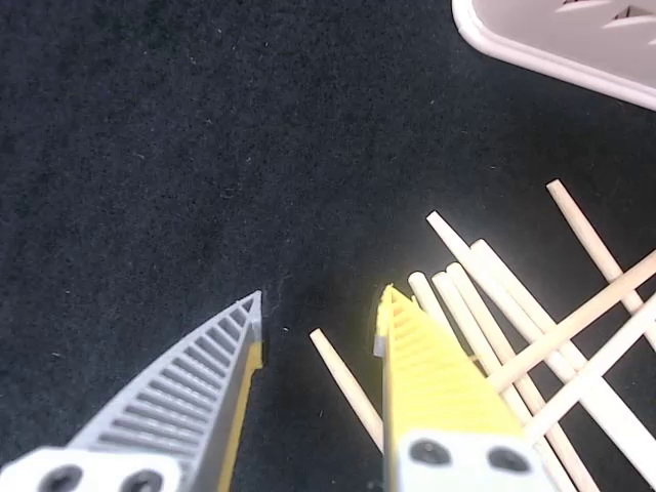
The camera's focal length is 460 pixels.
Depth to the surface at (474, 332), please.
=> 14.8 cm
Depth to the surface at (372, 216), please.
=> 15.6 cm
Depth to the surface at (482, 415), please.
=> 8.6 cm
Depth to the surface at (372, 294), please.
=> 15.3 cm
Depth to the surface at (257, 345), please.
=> 12.2 cm
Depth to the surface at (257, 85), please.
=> 15.8 cm
